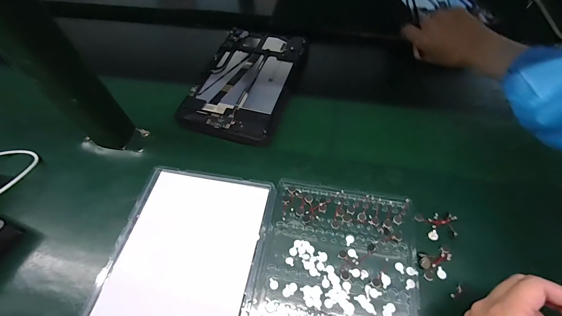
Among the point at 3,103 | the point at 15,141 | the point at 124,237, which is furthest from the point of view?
the point at 3,103

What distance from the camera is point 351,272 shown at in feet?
0.981

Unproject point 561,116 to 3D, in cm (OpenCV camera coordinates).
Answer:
(28.9, -4.3, 28.0)

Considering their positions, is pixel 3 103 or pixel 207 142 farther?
pixel 3 103

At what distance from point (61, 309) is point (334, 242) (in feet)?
1.004

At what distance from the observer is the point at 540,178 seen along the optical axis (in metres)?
0.337

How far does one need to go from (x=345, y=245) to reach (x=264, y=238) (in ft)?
0.312

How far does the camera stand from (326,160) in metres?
0.388

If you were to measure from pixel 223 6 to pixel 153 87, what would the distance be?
562mm

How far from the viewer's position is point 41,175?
0.385 m

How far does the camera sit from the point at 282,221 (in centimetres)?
32.9

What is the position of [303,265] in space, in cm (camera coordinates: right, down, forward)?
(2.5, 12.0, 30.5)

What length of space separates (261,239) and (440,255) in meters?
0.201

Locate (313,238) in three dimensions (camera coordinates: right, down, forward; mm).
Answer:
(39, 96, 322)

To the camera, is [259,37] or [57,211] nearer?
[57,211]

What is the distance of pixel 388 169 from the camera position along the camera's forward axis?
0.374 metres

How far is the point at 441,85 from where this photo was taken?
1.710ft

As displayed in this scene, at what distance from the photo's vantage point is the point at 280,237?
0.320 meters

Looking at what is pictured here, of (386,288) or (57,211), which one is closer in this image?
(386,288)

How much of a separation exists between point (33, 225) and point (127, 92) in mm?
238

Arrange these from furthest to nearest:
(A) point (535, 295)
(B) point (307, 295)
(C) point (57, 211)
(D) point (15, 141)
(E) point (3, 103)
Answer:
(E) point (3, 103)
(D) point (15, 141)
(C) point (57, 211)
(B) point (307, 295)
(A) point (535, 295)

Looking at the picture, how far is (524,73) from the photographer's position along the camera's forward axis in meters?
0.316

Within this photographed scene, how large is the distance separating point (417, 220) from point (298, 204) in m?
0.145
